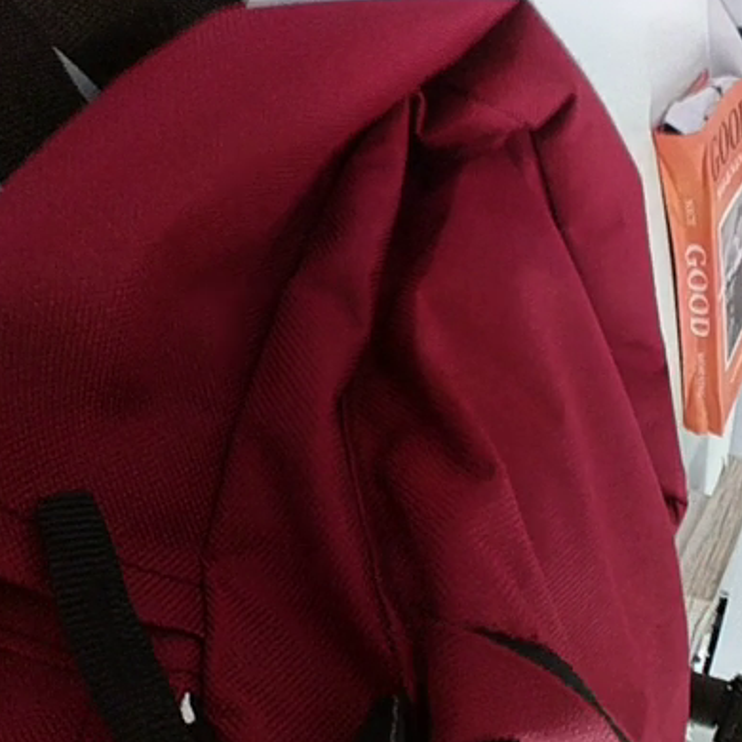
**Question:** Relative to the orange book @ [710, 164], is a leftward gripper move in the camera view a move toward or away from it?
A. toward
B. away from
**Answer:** B. away from

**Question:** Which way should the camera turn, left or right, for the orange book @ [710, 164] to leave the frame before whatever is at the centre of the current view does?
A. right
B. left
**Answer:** B. left

